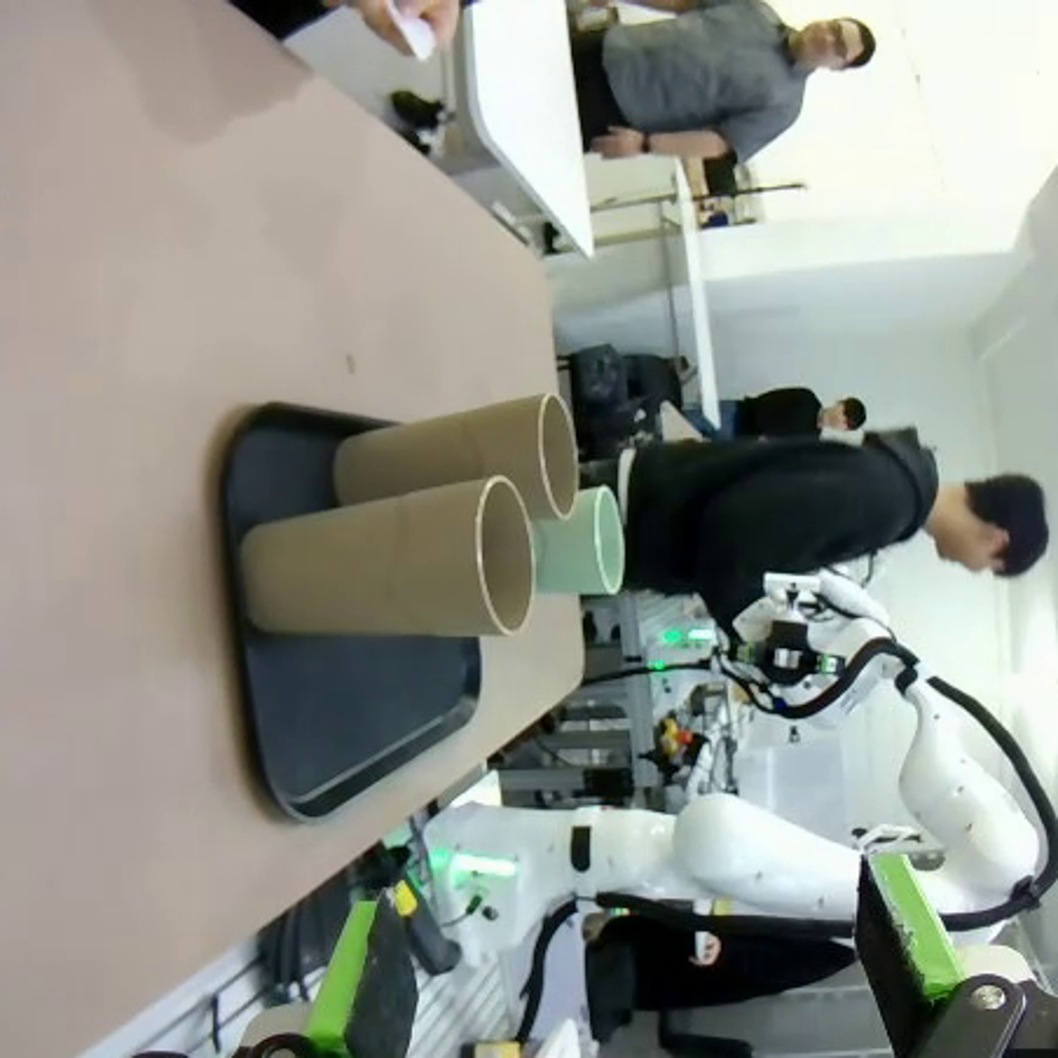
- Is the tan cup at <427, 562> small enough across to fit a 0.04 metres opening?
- no
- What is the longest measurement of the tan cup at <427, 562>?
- 0.168 metres
